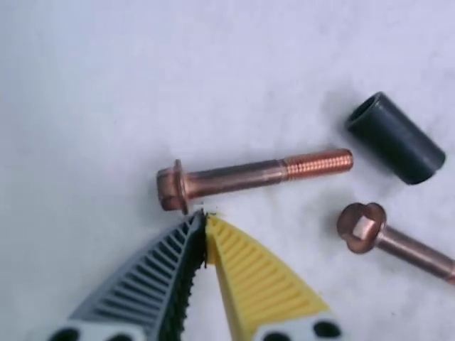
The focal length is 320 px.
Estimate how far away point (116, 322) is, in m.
0.077
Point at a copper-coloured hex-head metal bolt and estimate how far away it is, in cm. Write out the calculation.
Location: (362, 226)
Opposite edges: (338, 219), (438, 251)
Apparent span = √((438 - 338)² + (251 - 219)²) = 105 px
True span ≈ 3.7 cm
Distance = focal length · true span / apparent span = 320 · 3.7 / 105 = 11.3 cm
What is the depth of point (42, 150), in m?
0.115
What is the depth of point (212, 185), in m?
0.114
